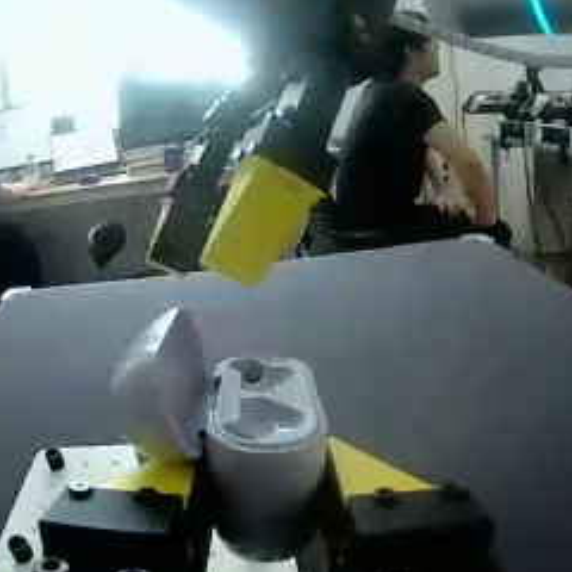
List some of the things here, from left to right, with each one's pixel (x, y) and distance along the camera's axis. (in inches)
computer monitor: [75, 151]; 89.6 in
computer monitor: [151, 113]; 86.4 in

